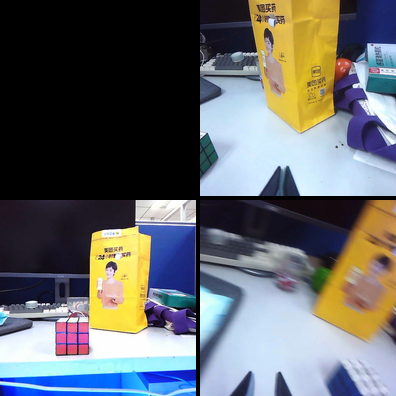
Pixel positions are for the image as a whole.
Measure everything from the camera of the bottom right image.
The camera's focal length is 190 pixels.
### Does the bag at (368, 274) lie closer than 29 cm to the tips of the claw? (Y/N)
N

